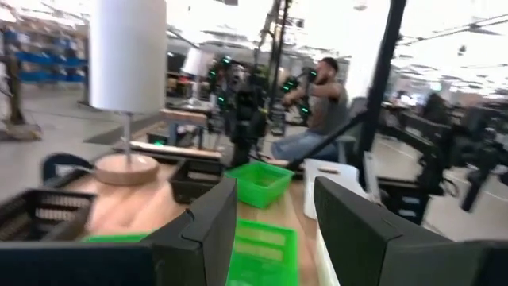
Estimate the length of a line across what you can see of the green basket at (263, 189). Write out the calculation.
True span: about 14.7 cm
Edge pixels: (225, 174), (283, 192)
Span in the image = sqrt((283 - 225)^2 + (192 - 174)^2) = 61 px
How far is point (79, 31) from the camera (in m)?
4.44
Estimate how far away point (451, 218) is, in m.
2.56
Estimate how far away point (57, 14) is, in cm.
405.4
